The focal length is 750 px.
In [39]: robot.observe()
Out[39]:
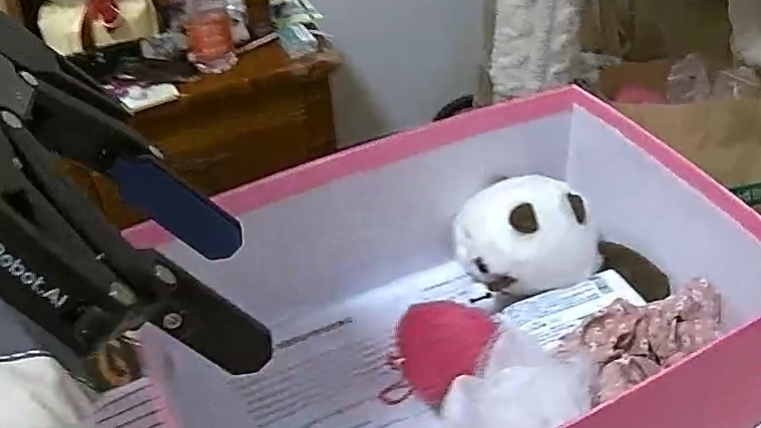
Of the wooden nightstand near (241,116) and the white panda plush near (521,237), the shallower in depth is the white panda plush.
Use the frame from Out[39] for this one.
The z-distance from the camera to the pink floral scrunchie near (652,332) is 372 mm.
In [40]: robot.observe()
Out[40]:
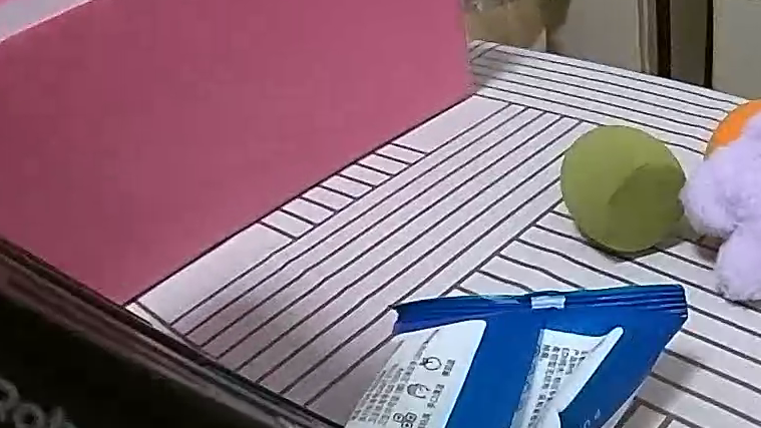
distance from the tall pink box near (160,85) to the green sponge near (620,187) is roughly 155 mm
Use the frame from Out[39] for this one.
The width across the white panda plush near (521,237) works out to 82 mm.
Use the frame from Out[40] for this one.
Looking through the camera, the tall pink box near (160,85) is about 234 mm away.
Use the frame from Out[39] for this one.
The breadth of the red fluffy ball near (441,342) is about 53 mm.
